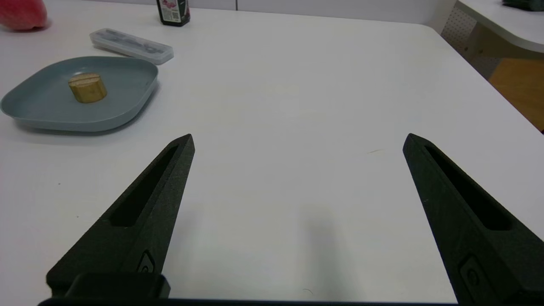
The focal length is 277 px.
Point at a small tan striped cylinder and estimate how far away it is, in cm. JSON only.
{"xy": [87, 87], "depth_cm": 29.7}
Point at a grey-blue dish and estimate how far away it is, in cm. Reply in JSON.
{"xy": [123, 80], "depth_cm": 33.9}
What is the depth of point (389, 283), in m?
0.182
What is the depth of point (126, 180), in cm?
23.4
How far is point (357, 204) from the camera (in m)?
0.229
